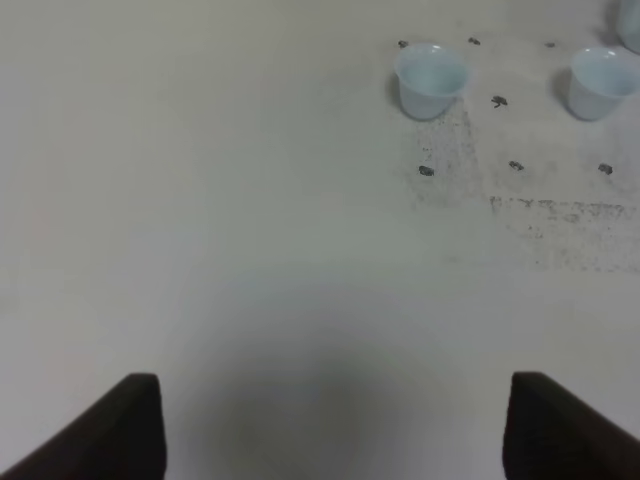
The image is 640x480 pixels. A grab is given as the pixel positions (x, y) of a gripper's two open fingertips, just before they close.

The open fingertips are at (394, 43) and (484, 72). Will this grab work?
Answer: No

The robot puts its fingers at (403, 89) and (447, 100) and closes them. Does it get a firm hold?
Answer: No

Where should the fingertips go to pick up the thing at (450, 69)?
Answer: [[376, 81], [475, 105]]

